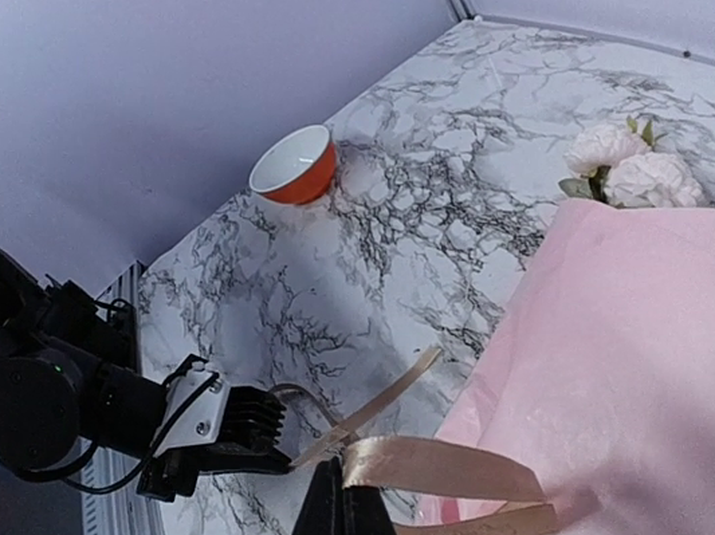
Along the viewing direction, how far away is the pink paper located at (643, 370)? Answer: 13 centimeters
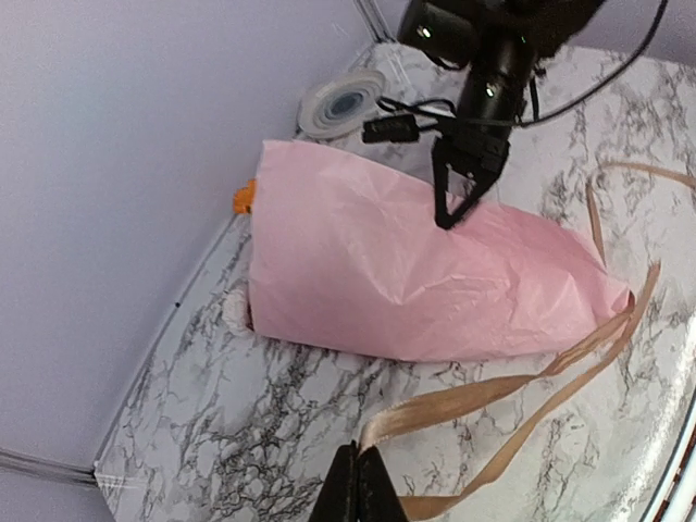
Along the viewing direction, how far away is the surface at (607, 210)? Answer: 34 centimeters
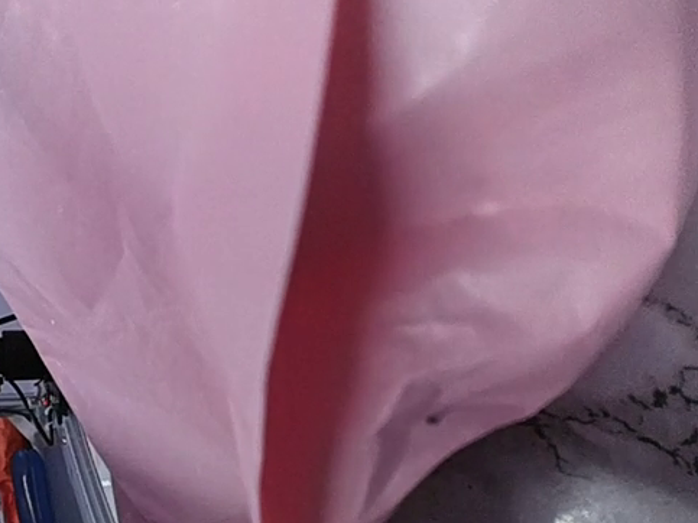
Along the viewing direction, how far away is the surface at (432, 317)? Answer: 9 centimeters
